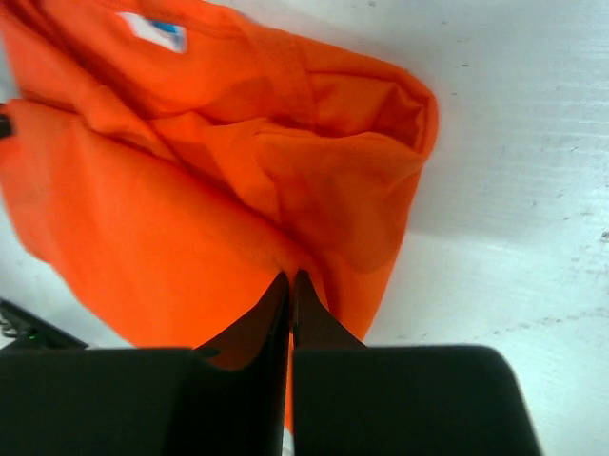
**nearer the camera? the point at (102, 385) or the point at (55, 65)**
The point at (102, 385)

**Measure the point at (372, 199) to the point at (431, 182), straight line. [millimetres] Roughly is fine.**
24 mm

**From the camera, how far is the point at (535, 397) (millimetres)? Roughly is fine.**
167 mm

